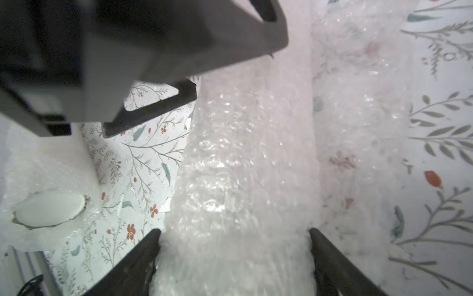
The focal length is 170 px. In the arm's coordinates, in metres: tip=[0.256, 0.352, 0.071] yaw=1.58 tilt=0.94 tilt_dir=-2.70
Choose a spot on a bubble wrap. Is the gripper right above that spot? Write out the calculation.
Bubble wrap: at (362, 54)
Spot straight below the gripper: (268, 230)
Error right in the picture ≈ 0.093 m
Error up in the picture ≈ 0.133 m
Picture right, in the arm's axes = (cos(yaw), sin(yaw)) = (cos(1.58), sin(1.58)) = (-0.009, 1.000)
Picture up, in the arm's axes = (-sin(yaw), cos(yaw)) = (-1.000, -0.009)
Move = error right × picture right + error up × picture up = 0.093 × (-0.009, 1.000) + 0.133 × (-1.000, -0.009) = (-0.134, 0.092) m
Target = tip + move = (0.256, 0.352) + (-0.134, 0.092) = (0.122, 0.444) m
Length of the move = √((-0.134)² + 0.092²) = 0.163 m
Lined up (within 0.02 m)? 0.163 ≥ 0.02, so no
